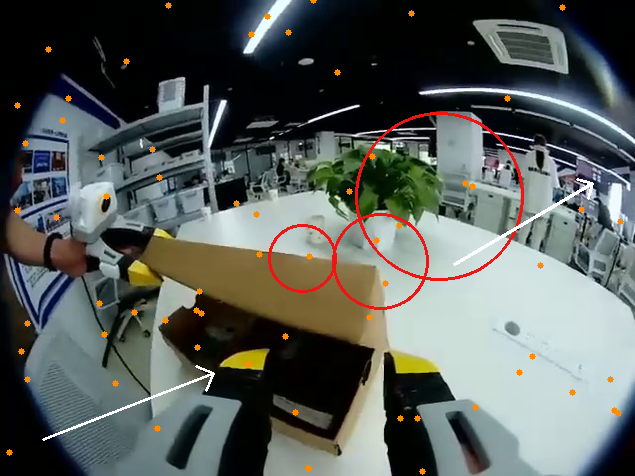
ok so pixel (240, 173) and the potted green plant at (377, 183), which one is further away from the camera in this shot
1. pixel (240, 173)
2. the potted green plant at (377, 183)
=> 1
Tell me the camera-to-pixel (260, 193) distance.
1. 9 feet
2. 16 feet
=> 2
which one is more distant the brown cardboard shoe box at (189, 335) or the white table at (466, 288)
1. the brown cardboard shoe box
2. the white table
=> 2
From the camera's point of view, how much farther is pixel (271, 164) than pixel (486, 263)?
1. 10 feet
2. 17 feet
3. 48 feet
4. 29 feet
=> 2
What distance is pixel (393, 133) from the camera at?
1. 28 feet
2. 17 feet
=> 2
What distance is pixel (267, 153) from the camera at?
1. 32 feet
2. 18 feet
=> 2
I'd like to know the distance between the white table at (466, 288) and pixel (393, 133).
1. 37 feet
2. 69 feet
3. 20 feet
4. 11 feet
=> 3
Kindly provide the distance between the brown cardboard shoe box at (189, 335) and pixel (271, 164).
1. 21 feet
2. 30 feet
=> 1
